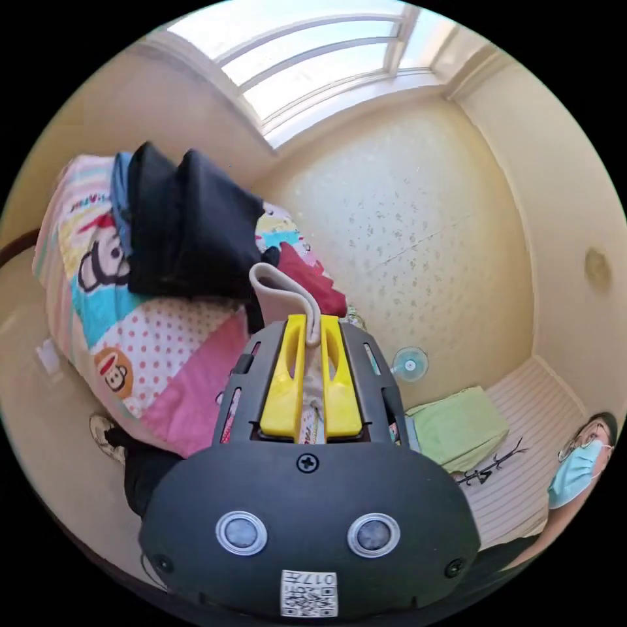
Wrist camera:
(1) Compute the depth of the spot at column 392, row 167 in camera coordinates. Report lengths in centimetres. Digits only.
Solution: 106.3
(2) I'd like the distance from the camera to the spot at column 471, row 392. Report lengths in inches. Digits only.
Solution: 66.8
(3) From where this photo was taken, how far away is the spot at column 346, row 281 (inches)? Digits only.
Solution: 60.5
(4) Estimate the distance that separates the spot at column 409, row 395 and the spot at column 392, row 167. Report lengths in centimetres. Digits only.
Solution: 228.9
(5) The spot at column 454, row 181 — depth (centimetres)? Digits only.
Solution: 97.3
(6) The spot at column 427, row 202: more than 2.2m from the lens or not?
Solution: no
